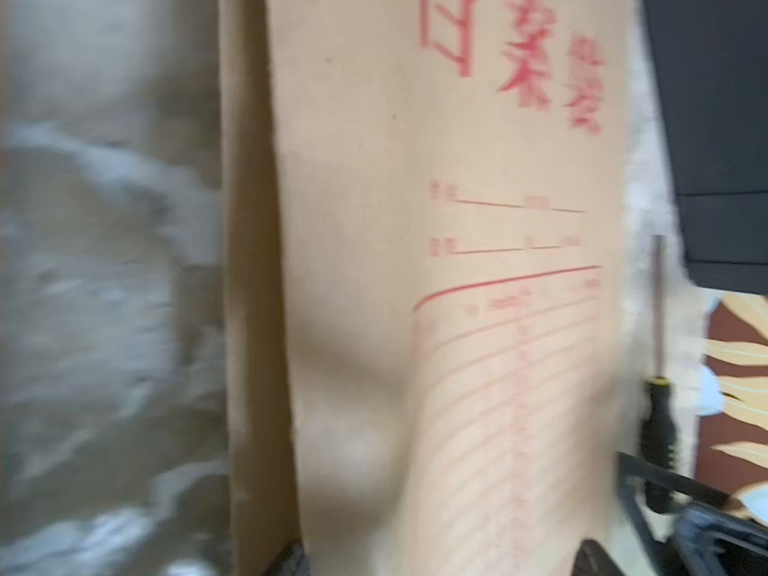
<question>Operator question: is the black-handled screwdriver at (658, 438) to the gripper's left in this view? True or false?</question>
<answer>False</answer>
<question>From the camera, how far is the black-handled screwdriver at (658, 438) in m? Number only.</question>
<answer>0.339</answer>
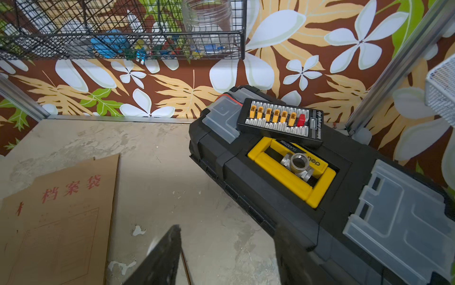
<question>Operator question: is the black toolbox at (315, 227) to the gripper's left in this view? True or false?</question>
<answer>False</answer>
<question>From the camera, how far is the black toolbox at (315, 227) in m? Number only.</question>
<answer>0.208</answer>
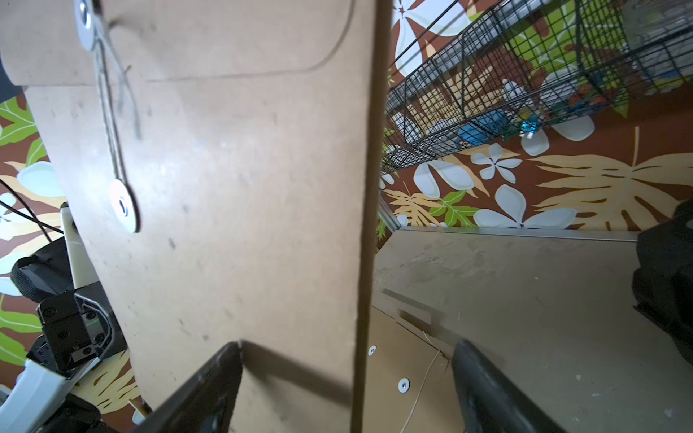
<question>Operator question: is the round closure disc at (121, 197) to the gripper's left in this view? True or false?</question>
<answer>True</answer>
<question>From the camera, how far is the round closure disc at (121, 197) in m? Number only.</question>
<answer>0.120</answer>
